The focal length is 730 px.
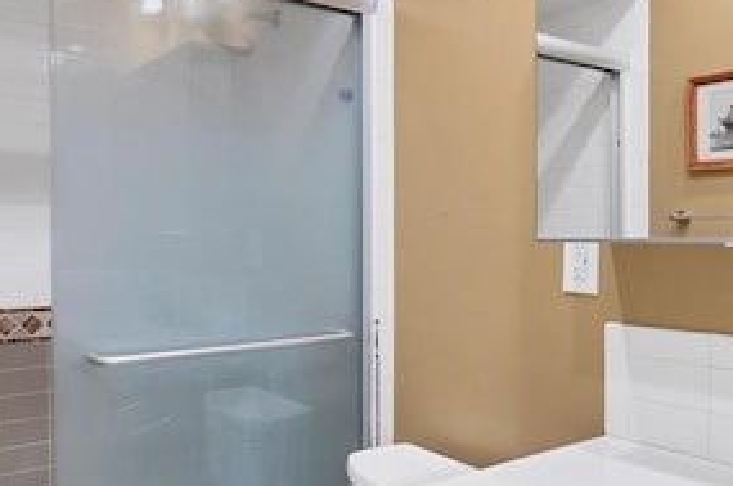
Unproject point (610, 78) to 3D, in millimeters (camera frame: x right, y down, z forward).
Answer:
(459, -308, 1335)

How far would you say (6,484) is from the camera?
238 cm

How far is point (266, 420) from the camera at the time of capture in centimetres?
188

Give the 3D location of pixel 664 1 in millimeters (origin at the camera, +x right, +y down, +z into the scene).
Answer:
(520, -419, 1233)

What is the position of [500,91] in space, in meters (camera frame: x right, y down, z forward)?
(0.31, -0.34, 1.62)

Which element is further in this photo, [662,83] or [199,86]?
[199,86]

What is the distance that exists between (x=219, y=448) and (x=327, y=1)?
1.16 meters

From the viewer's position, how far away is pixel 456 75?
174 centimetres

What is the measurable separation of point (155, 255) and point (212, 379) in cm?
34

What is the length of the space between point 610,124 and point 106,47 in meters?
1.07

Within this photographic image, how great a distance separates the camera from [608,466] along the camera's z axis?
121cm

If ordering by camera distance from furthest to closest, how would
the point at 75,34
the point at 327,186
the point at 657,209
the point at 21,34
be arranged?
the point at 21,34
the point at 327,186
the point at 75,34
the point at 657,209

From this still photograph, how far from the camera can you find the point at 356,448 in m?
2.02

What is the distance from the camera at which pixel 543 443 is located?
153 cm

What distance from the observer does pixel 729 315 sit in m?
1.21

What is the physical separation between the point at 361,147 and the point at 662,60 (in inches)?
36.8

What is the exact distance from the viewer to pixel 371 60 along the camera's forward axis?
1.98m

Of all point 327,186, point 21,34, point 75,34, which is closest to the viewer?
point 75,34

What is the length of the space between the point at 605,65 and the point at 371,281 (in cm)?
91

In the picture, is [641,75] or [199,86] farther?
[199,86]

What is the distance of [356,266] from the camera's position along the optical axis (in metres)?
2.03

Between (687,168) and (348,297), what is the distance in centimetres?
104

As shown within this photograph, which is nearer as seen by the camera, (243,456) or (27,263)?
(243,456)
